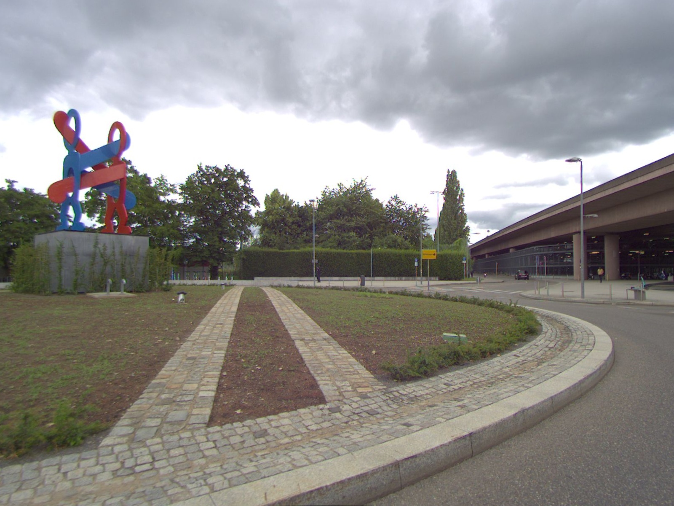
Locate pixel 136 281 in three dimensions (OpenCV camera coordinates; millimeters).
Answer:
(-8407, 1158, 17181)

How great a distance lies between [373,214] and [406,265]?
9.58 meters

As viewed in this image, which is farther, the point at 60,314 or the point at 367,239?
the point at 367,239

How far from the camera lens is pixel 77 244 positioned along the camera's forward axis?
51.7ft

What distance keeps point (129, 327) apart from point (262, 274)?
45.4 m

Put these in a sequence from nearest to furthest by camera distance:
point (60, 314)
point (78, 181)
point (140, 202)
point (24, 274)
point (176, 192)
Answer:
point (60, 314) < point (24, 274) < point (78, 181) < point (140, 202) < point (176, 192)

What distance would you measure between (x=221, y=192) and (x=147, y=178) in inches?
388

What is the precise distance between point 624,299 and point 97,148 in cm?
2760

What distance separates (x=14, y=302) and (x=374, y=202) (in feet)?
171

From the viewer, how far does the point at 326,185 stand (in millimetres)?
65974

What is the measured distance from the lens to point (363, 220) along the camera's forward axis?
6238cm

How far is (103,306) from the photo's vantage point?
10859 mm

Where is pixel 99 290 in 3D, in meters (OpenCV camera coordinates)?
(-8.86, 1.34, 15.28)

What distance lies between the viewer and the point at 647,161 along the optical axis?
4208 cm

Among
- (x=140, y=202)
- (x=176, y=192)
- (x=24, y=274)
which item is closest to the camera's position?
(x=24, y=274)

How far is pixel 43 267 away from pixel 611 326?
1848cm

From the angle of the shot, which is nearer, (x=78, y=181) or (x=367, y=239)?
(x=78, y=181)

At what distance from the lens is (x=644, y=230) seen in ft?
253

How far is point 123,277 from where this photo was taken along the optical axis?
16.9 m

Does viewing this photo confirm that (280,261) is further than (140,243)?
Yes

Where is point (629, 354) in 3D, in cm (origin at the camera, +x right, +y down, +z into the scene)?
(517, 173, 743)

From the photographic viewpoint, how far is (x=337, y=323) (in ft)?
30.3

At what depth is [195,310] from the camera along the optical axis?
10932 millimetres
